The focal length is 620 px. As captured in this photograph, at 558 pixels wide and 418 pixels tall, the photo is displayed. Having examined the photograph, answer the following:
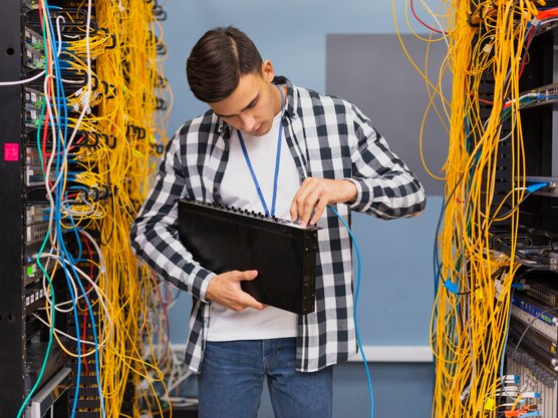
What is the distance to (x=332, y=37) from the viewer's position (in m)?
2.83

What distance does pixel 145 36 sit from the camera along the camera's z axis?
2.37 metres

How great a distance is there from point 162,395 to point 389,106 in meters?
1.69

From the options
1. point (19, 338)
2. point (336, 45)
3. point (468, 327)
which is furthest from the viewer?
point (336, 45)

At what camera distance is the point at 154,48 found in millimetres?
2502

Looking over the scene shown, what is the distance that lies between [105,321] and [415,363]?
1.62 metres

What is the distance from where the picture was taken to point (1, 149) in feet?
4.23

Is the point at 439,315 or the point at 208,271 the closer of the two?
the point at 208,271

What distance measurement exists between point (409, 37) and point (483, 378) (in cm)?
173

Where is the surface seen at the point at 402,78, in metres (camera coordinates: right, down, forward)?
(0.57, -0.60, 2.85)

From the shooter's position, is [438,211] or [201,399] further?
[438,211]

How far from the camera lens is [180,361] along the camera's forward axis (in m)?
2.85

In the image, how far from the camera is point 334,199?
1.32m

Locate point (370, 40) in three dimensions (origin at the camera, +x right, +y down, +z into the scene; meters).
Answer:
(0.42, -0.77, 2.83)

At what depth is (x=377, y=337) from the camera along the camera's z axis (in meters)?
2.88

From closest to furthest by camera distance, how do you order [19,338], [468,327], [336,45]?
[19,338]
[468,327]
[336,45]

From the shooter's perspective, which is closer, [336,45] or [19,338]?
[19,338]

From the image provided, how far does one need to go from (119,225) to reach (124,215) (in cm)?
6

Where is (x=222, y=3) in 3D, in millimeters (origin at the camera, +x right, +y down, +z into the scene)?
(-260, -945, 2832)

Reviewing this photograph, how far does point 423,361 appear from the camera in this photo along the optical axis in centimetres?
287

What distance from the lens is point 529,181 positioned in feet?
5.38

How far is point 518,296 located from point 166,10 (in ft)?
6.64

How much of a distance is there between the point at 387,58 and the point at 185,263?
69.1 inches
